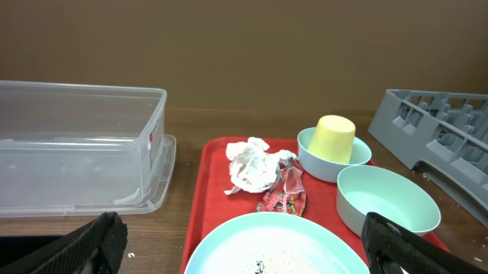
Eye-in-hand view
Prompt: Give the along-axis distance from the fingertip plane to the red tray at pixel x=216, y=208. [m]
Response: Approximately 0.188 m.

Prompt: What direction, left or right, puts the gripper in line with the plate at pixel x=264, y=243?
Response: The plate at pixel x=264, y=243? right.

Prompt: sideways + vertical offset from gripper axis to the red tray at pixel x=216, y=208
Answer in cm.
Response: Shift 3.8 cm to the left and 16.1 cm down.

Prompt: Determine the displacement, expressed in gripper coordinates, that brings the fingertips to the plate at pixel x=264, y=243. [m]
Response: In the end effector's frame, the offset from the fingertips to the plate at pixel x=264, y=243 is 0.024 m to the right, 0.162 m down and 0.131 m forward.

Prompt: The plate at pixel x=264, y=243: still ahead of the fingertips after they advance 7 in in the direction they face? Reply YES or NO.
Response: NO

